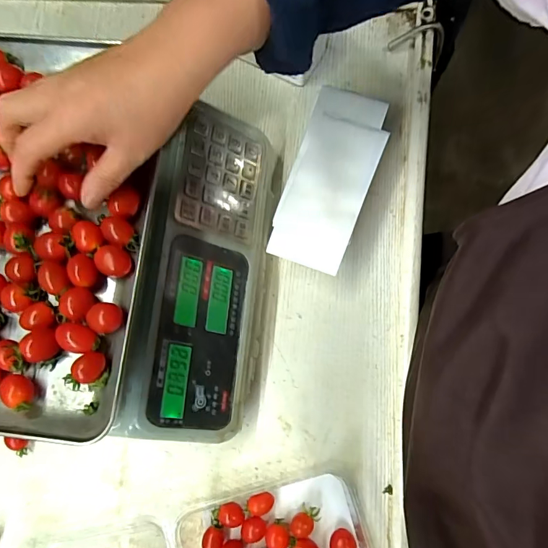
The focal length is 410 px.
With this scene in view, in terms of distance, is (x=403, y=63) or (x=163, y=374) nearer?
(x=163, y=374)

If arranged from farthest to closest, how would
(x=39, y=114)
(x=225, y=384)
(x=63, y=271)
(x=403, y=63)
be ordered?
1. (x=403, y=63)
2. (x=225, y=384)
3. (x=63, y=271)
4. (x=39, y=114)

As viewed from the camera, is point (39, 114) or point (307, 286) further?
point (307, 286)

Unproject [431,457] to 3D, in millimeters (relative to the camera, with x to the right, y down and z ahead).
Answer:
(116, 139, 291)

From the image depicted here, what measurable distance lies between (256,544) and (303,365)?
18.4 centimetres

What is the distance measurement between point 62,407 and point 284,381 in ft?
0.715

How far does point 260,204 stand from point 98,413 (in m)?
0.265

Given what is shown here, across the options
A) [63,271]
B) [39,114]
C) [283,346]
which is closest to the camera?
[39,114]

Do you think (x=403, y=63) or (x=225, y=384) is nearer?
(x=225, y=384)

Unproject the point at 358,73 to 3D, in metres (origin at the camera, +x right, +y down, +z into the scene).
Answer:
(0.099, -0.234, 0.538)

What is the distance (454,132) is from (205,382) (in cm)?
125.6

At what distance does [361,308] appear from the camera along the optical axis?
0.451m

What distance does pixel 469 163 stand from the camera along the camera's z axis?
4.567 feet

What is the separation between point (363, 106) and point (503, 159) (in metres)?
1.123

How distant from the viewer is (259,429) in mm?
409

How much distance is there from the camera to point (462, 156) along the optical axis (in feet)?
4.543

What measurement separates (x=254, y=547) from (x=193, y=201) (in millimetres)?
341

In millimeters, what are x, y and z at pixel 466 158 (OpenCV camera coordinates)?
(600, -345, 1387)

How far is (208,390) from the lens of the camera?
372mm

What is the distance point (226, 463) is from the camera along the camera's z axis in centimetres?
40.1

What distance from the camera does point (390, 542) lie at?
1.204 ft

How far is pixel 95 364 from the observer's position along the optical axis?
0.294 meters

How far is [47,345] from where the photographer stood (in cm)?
29.9
